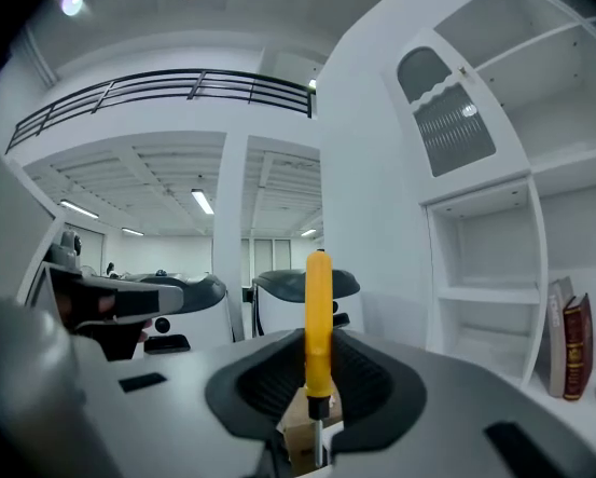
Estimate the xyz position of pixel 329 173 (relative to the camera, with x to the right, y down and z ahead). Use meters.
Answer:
(0.302, -0.662, 1.553)

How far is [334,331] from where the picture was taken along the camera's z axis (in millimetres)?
97

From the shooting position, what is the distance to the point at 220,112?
1.459m

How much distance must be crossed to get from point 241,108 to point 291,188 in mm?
1876

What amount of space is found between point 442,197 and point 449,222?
0.499ft

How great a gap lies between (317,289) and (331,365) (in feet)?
0.183

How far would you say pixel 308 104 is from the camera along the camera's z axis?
2.100m

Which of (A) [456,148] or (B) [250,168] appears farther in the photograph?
(B) [250,168]

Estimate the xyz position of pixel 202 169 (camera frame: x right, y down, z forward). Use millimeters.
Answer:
(-1607, -1146, 2465)

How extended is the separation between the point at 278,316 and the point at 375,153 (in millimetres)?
1089

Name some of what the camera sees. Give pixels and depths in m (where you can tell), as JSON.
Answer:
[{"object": "thin metal shaft", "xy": [317, 426]}, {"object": "yellow handle", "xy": [317, 318], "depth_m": 0.104}]

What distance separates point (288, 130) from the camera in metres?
1.681

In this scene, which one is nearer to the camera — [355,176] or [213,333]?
[213,333]

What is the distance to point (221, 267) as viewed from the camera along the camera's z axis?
1.295 metres

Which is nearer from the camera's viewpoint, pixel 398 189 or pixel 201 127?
pixel 398 189

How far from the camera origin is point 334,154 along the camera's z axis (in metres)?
1.446

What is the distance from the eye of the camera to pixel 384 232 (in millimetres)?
859

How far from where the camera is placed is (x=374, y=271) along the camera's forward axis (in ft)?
3.025
